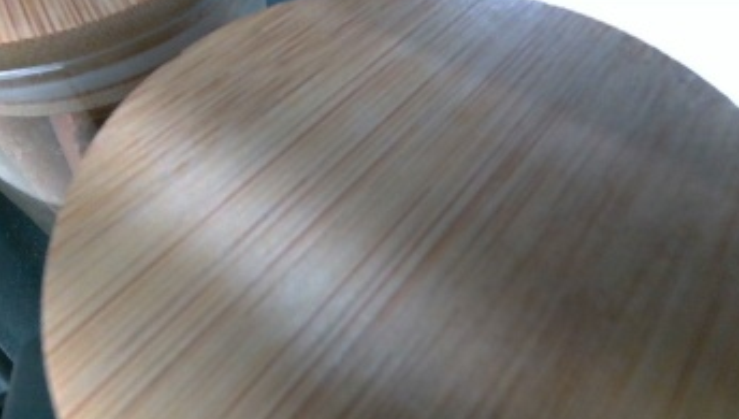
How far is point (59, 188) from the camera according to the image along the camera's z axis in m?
0.080

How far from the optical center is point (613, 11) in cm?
20.9

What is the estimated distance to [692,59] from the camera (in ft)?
0.632

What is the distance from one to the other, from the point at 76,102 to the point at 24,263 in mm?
90

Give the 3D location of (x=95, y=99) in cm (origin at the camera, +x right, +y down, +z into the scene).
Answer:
(-3.9, -1.6, 6.5)

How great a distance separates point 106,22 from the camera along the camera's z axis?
0.057 meters

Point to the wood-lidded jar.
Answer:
[432,243]

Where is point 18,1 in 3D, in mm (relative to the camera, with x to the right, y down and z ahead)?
(-45, -27, 58)

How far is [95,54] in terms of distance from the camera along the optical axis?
5.9 centimetres

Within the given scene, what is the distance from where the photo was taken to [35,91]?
61 mm

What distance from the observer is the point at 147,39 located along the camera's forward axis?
6.1 cm

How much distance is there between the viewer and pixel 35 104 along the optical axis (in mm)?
63
